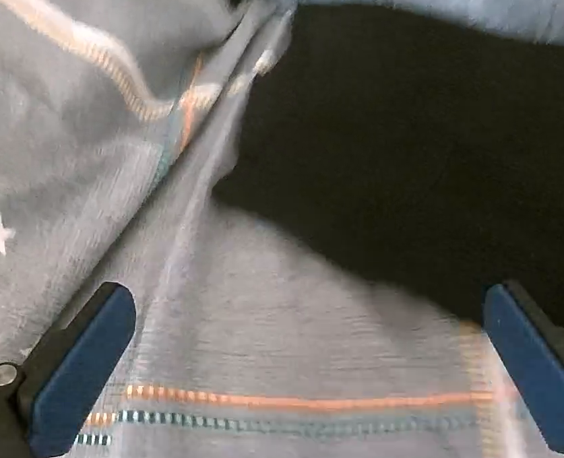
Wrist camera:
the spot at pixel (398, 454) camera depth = 13.8 centimeters
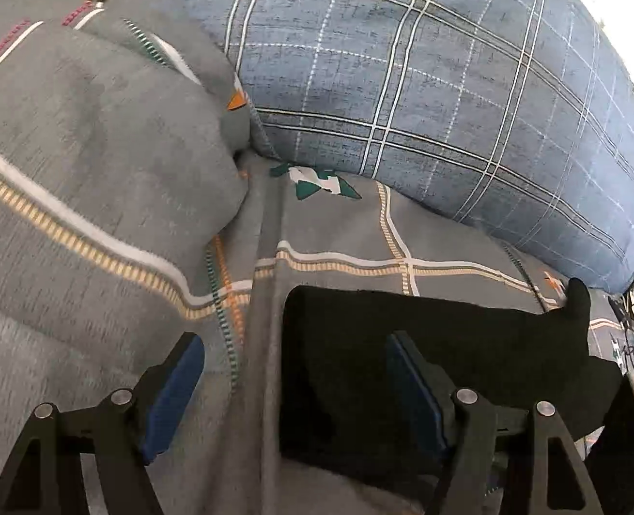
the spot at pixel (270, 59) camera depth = 23.2 centimeters
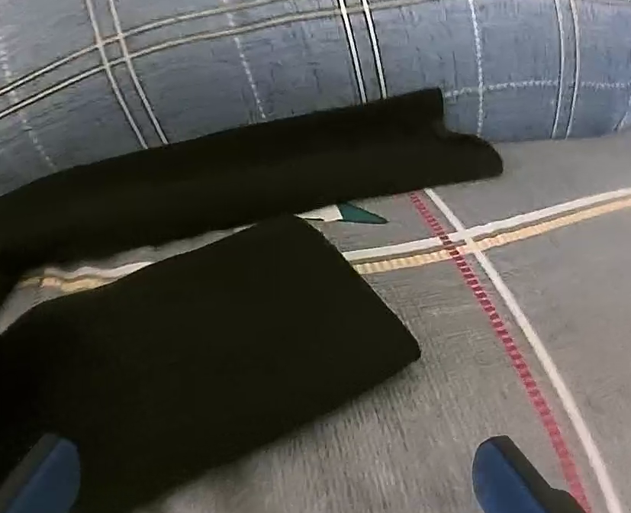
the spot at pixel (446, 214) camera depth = 22.9 centimeters
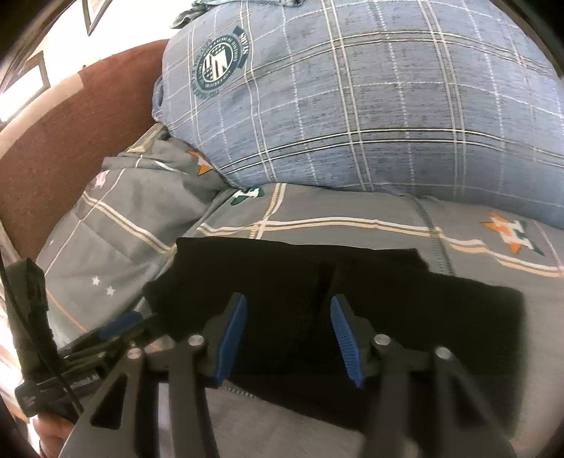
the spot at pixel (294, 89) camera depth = 27.8 centimeters
